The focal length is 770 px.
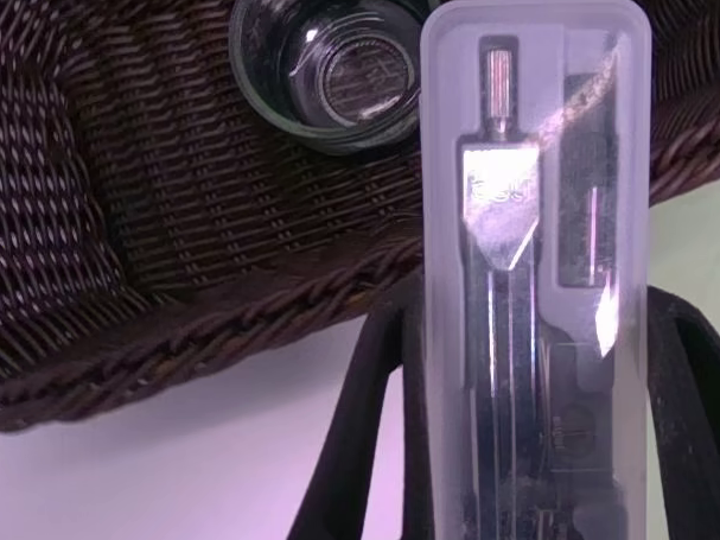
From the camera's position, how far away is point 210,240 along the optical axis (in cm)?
34.0

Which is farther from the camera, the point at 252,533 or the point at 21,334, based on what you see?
the point at 252,533

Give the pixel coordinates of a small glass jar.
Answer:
[335,37]

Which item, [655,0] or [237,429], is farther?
[237,429]

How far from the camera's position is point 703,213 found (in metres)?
0.30

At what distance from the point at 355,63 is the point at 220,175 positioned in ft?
0.25

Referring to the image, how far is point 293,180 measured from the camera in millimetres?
336

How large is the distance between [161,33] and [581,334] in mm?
269

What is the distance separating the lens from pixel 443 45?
159mm

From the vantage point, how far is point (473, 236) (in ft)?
0.52

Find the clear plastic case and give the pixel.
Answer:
(535,294)

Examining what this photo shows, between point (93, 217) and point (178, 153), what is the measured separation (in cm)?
4.5

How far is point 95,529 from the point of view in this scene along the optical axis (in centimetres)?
35.1

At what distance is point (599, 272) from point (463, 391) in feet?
0.12

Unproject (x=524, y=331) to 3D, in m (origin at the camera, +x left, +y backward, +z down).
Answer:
(-0.035, -0.158, 0.013)

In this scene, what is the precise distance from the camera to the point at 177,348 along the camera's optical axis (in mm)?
240

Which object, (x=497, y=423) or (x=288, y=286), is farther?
(x=288, y=286)

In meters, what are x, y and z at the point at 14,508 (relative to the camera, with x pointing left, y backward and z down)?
(0.154, -0.363, 0.109)

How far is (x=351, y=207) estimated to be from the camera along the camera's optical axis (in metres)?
0.33
